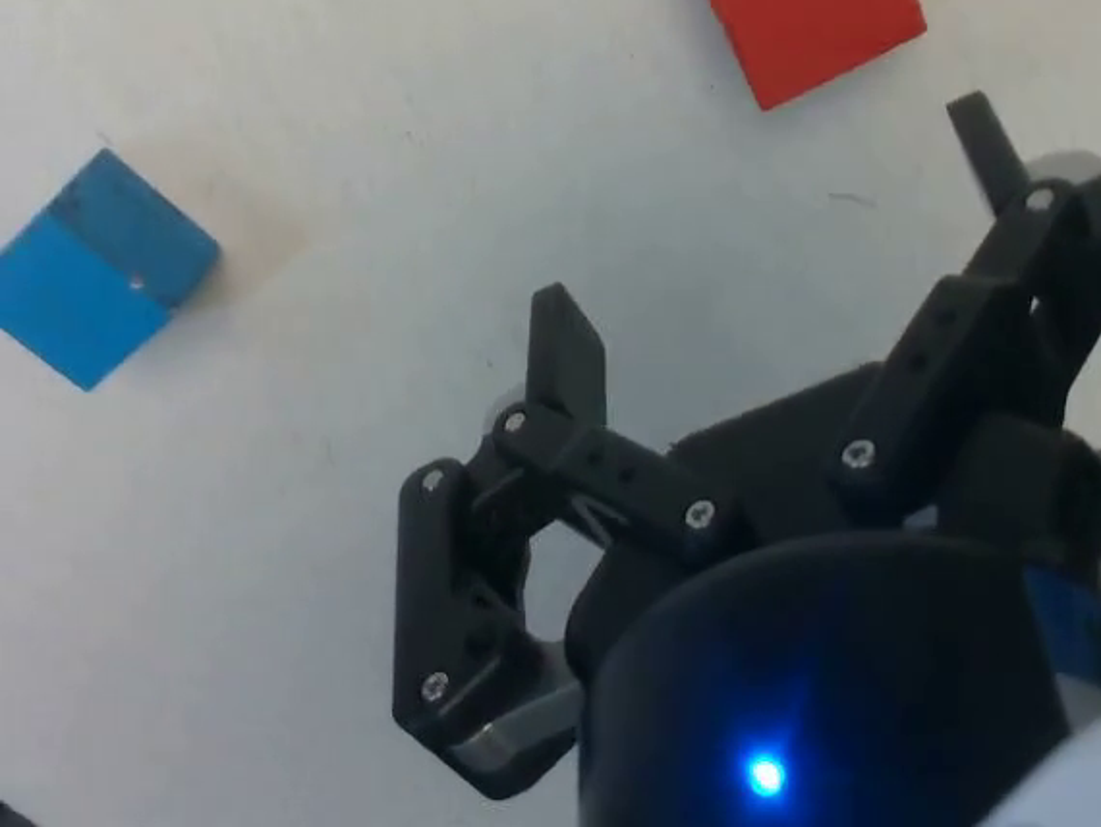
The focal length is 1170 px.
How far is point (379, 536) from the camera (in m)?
0.501
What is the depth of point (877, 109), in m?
0.386
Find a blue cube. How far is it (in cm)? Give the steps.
Position in the image: (97, 275)
Edges: (25, 345), (169, 201)
Size in the image = sqrt((169 - 25)^2 + (345 - 201)^2) = 204 px
Actual size: about 6.7 cm
Depth = focal length * actual size / size in the image = 1170 * 6.7 / 204 = 38.4 cm
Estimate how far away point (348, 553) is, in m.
0.507
